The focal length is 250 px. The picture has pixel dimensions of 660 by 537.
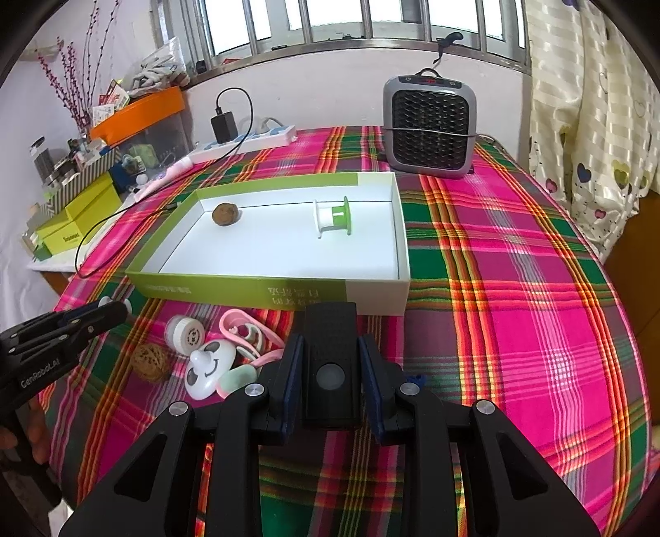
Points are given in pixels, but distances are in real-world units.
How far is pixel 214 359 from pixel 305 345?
62mm

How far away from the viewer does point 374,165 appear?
0.33 metres

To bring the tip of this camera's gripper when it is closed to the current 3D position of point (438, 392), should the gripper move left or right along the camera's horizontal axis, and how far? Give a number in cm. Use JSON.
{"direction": "right", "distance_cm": 6.2}

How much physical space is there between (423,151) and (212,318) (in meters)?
0.29

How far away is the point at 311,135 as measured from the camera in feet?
1.55

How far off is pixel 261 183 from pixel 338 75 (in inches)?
16.58

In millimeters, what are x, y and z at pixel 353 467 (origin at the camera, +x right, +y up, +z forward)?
(13, -98, 103)

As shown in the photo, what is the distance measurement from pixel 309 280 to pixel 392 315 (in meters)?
0.06

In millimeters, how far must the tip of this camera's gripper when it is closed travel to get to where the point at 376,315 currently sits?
49

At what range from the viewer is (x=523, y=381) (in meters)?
0.12

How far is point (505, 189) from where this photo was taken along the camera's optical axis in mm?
267

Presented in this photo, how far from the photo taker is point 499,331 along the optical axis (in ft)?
0.47

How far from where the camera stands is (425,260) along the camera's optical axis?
195mm

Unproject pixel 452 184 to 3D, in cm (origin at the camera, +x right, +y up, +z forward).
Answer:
(15.3, 11.3, 27.1)

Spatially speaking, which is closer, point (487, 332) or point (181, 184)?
point (487, 332)

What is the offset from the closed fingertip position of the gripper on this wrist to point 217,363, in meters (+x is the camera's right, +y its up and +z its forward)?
(-0.066, -0.014, 0.003)

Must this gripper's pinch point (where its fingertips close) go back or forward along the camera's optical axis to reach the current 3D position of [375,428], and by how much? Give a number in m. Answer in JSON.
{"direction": "back", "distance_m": 0.061}

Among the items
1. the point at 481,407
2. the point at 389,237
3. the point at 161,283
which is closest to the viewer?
the point at 481,407

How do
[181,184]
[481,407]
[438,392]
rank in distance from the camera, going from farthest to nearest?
[181,184]
[438,392]
[481,407]

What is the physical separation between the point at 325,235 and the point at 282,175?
0.17 meters

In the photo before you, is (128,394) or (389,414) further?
(128,394)

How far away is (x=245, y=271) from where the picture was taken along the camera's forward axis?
0.692 feet

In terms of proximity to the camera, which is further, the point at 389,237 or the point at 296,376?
the point at 389,237

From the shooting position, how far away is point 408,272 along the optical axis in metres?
0.14

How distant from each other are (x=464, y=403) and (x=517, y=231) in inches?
7.59

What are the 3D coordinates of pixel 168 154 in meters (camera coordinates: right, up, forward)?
(-0.423, 0.322, 0.516)

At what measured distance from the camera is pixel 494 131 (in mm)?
461
